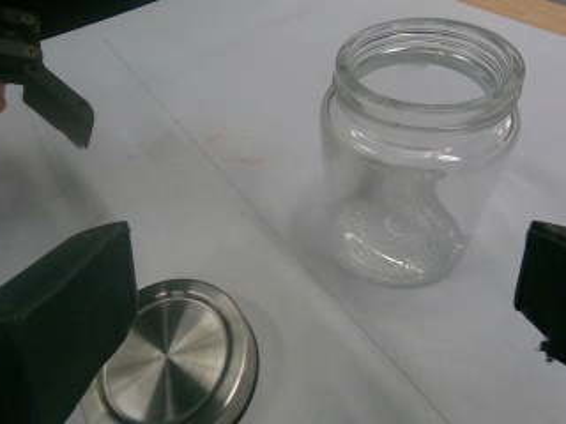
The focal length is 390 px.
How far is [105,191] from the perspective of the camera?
0.832ft

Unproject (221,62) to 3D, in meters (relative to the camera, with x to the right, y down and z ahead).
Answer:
(-0.054, -0.132, 0.341)

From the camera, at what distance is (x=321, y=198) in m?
0.23

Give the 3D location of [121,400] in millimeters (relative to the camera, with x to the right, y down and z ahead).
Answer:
(-64, 75, 152)

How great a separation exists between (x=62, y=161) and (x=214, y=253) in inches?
5.87

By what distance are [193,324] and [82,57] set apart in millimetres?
324

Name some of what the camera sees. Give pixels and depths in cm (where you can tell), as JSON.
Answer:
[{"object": "lid", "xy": [172, 359], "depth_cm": 15.9}, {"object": "jar", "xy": [423, 149]}]

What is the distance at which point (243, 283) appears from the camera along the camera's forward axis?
19.9cm

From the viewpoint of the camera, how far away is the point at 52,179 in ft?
0.88

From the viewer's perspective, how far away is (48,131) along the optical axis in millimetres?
301

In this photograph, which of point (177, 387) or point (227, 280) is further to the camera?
point (227, 280)

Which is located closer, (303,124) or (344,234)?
(344,234)

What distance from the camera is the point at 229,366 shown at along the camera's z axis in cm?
15.6

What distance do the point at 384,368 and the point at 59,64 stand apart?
0.39 metres

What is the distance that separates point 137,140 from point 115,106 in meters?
0.05

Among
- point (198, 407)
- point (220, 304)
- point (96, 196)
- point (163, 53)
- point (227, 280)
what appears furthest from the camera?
point (163, 53)

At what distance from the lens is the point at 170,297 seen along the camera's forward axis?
17.6cm

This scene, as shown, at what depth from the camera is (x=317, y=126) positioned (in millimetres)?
274
